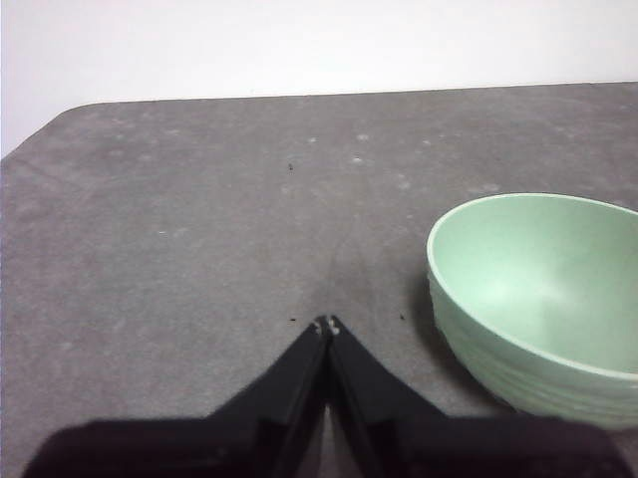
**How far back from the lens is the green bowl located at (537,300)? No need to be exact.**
31 cm

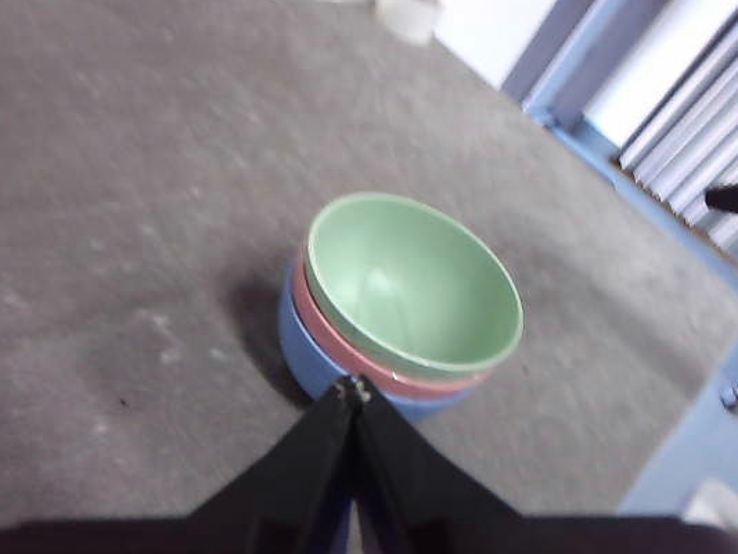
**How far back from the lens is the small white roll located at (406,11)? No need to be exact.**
105 cm

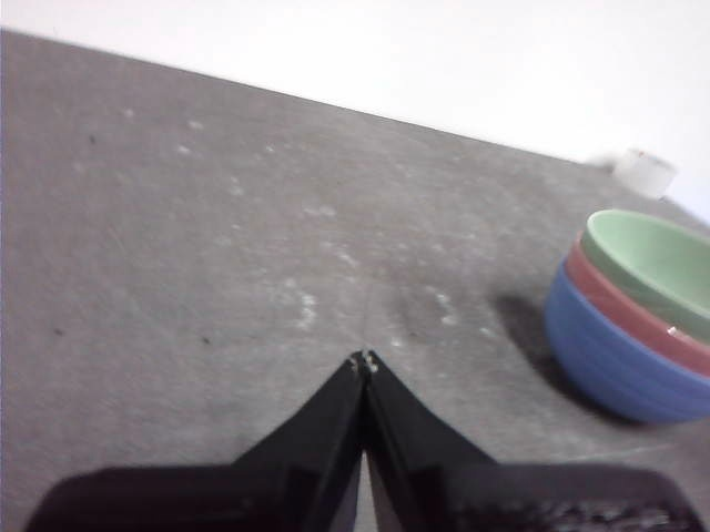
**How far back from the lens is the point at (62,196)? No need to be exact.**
37 cm

